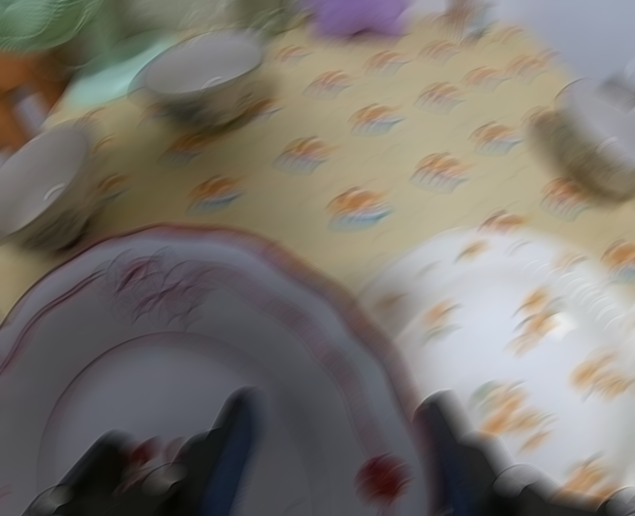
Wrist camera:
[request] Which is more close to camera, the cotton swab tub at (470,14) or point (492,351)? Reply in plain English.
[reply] It looks like point (492,351) is nearer.
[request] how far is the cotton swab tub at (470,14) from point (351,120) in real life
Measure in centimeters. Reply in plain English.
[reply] It comes to 27.6 cm.
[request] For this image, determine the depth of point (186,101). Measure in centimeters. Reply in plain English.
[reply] Around 28.4 cm.
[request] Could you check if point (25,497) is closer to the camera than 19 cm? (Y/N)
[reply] Y
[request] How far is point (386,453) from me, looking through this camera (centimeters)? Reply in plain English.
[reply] That's 9.1 cm.
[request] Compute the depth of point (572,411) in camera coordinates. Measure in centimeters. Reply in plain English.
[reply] Maybe 18.0 cm.
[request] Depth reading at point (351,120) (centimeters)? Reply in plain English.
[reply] Looks like 35.2 cm.
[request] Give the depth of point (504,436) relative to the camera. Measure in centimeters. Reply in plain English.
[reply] Estimated at 17.9 cm.
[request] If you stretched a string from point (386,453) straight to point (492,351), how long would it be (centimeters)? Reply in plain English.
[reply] roughly 14.1 cm
